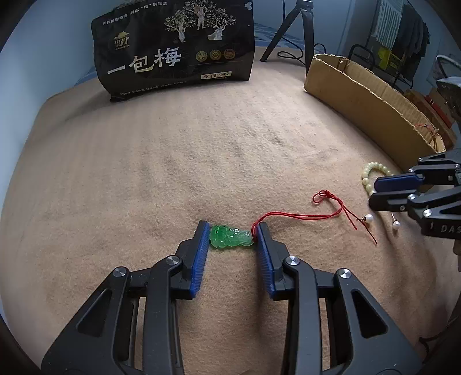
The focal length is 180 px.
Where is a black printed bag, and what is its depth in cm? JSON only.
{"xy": [176, 49], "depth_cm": 18.6}
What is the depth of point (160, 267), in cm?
6.9
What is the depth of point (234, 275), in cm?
10.3
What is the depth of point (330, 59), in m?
0.224
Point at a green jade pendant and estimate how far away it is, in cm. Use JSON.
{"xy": [230, 237], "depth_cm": 11.6}
